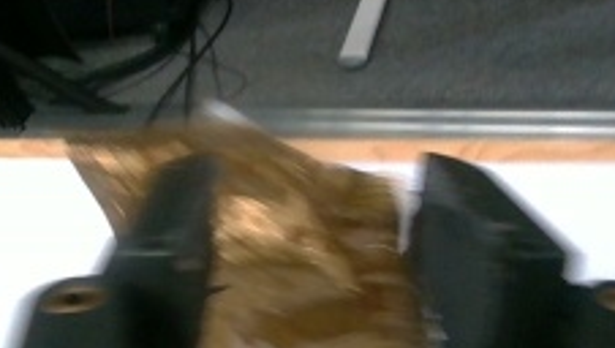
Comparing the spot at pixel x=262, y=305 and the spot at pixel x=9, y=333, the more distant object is the spot at pixel x=9, y=333.
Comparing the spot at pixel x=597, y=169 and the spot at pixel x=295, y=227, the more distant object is the spot at pixel x=597, y=169.
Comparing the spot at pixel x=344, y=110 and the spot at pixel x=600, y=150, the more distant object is the spot at pixel x=344, y=110.
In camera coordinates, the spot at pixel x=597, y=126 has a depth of 116.8 cm.
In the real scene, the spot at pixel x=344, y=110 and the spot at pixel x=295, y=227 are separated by 127.1 cm, point to point.
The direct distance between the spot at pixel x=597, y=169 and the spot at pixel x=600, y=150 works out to 2.3 cm.
